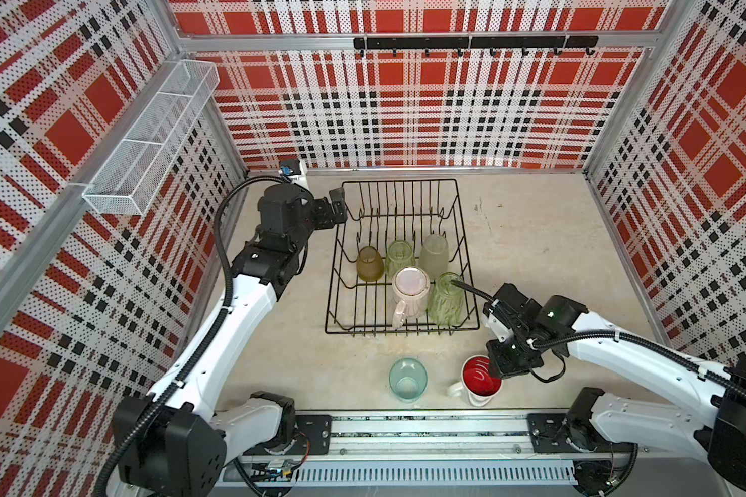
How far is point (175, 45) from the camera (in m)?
0.901
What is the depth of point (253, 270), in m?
0.535
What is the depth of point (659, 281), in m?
0.957
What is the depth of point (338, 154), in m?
1.258
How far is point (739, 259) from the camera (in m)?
0.726
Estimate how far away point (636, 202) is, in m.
1.047
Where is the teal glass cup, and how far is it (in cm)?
(408, 377), 81.6 cm
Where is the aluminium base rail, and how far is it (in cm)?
(444, 454), 73.6 cm
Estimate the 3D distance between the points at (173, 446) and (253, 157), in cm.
98.6
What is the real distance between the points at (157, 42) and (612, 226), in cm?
134.4
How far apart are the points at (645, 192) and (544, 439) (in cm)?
68.7
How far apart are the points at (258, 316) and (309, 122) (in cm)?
75.9
